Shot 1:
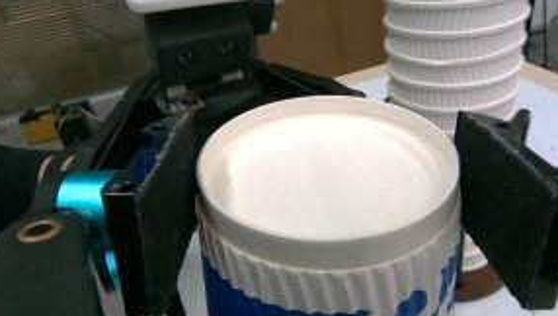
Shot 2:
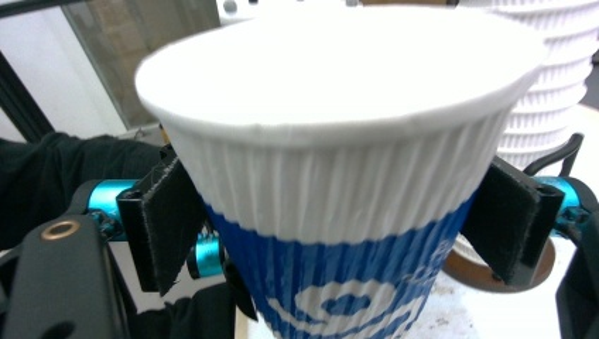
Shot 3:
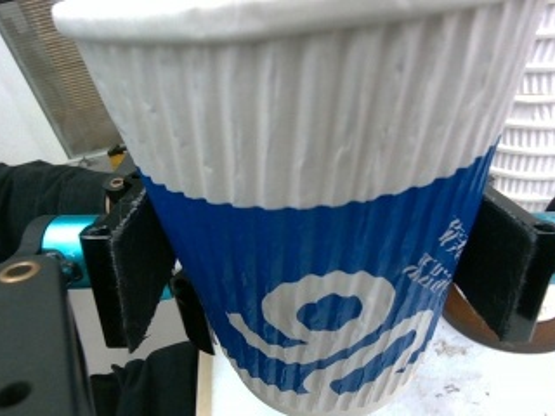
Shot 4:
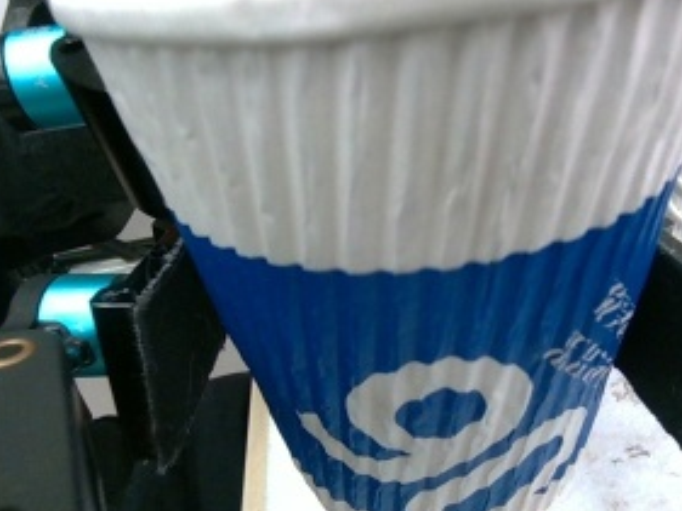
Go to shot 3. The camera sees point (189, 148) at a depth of six centimetres.
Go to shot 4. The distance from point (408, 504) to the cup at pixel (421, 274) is five centimetres.
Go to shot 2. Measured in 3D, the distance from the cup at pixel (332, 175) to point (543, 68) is nineteen centimetres.
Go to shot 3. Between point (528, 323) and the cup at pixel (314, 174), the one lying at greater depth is point (528, 323).
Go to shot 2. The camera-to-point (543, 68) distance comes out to seventeen centimetres.
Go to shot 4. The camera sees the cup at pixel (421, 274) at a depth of six centimetres.
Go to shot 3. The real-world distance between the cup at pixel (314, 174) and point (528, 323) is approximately six centimetres.
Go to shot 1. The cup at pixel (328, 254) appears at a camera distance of eight centimetres.
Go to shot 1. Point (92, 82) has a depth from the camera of two hundred fifty-eight centimetres.
